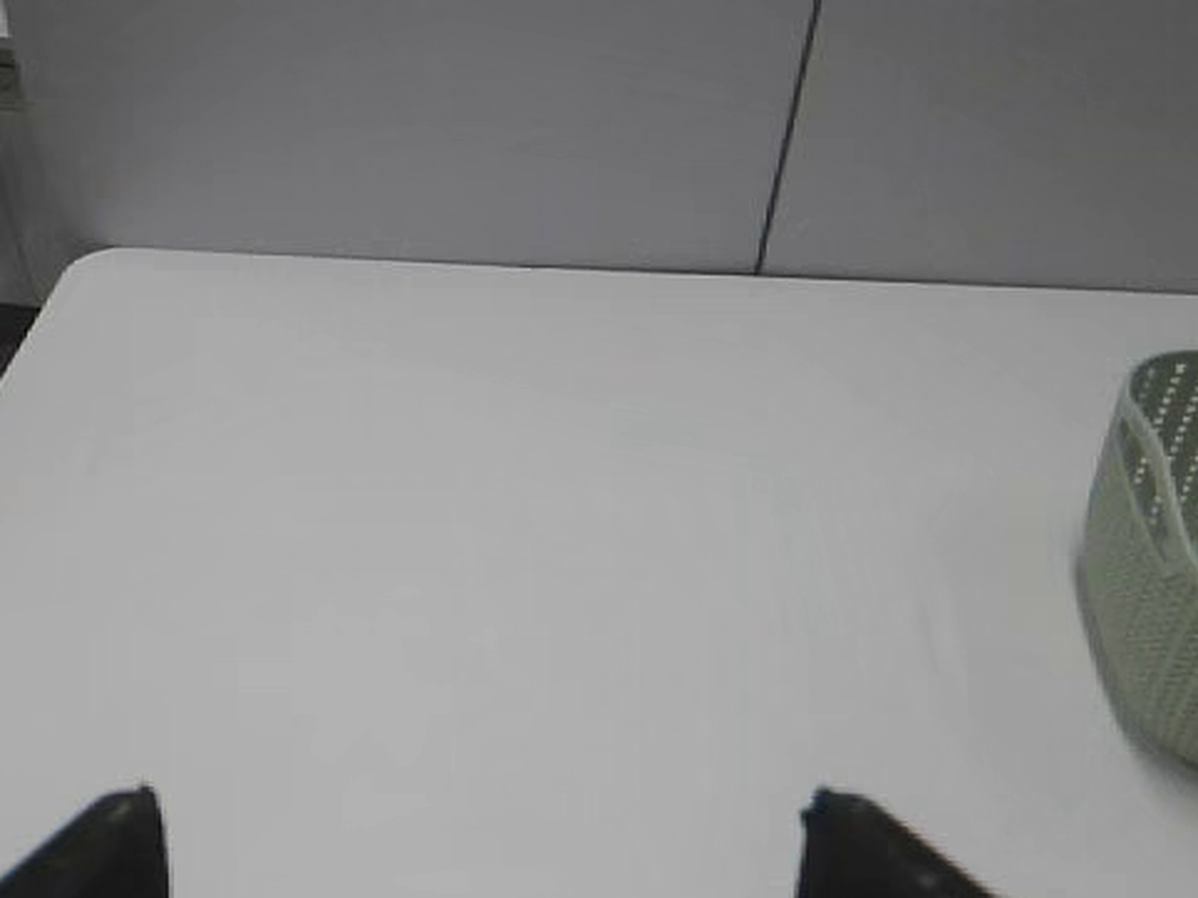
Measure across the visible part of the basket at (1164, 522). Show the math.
Actual size: about 15.4 cm
Edges: (1163, 355), (1163, 745)
Size in the image = 745 - 355 = 390 px
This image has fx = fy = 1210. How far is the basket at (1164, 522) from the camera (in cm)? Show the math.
Depth = focal length * actual size / size in the image = 1210 * 15.4 / 390 = 47.8 cm
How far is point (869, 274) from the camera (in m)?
0.677
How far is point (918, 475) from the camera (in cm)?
56.5
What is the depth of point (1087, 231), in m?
0.648
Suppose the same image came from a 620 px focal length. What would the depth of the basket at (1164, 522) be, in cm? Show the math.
Depth = focal length * actual size / size in the image = 620 * 15.4 / 390 = 24.5 cm
